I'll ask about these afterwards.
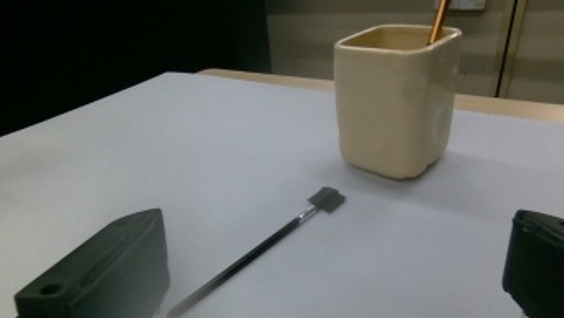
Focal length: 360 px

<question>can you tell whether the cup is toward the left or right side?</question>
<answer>right</answer>
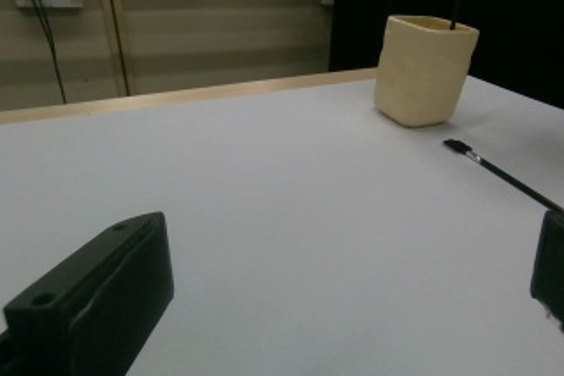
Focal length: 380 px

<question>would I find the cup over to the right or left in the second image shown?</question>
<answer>right</answer>
